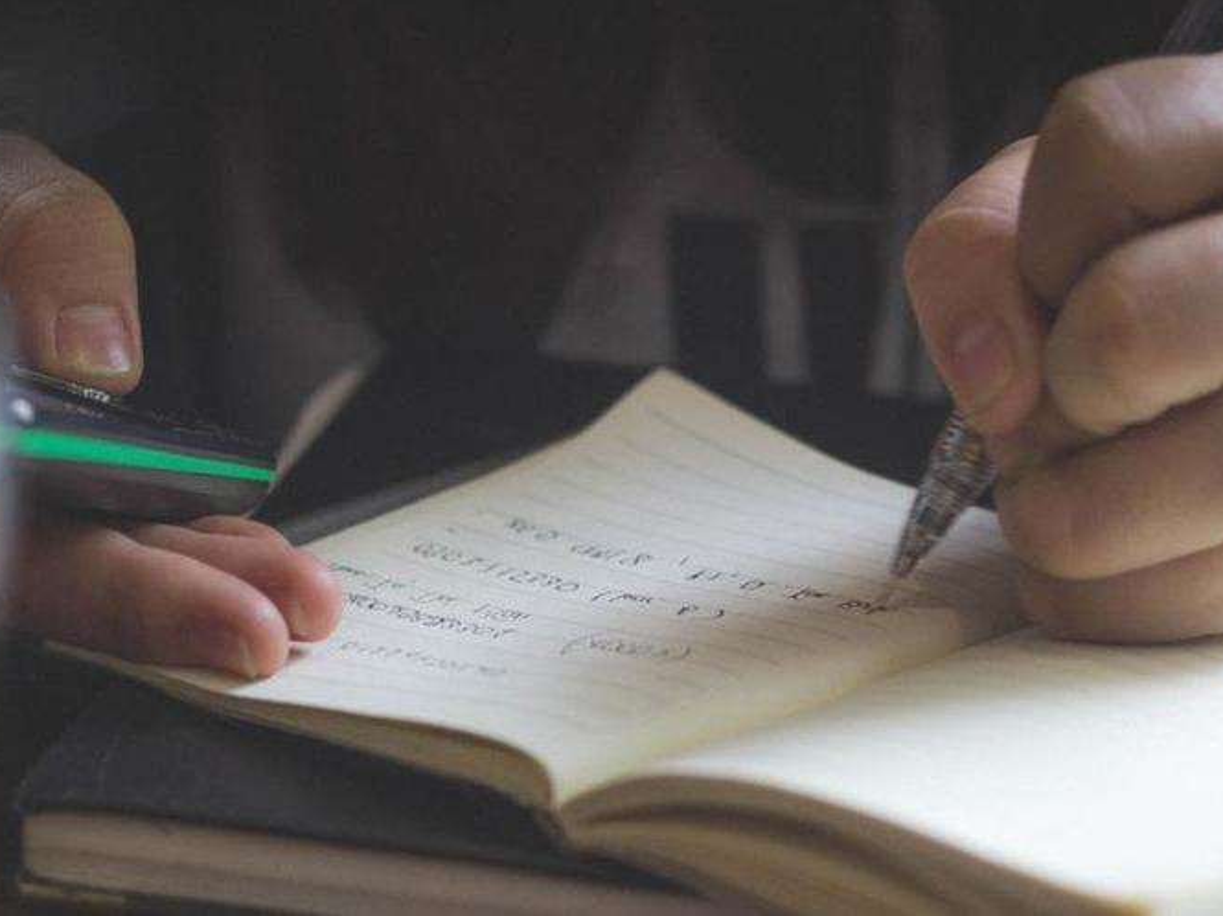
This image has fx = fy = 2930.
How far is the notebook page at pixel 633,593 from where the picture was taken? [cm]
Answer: ~48.5 centimeters
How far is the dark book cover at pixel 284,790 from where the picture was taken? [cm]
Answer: ~42.2 centimeters
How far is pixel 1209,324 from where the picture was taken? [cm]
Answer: ~43.6 centimeters
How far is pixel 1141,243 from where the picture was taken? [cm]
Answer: ~43.7 centimeters
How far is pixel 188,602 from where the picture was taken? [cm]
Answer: ~45.1 centimeters
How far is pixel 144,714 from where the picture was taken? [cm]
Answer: ~44.5 centimeters
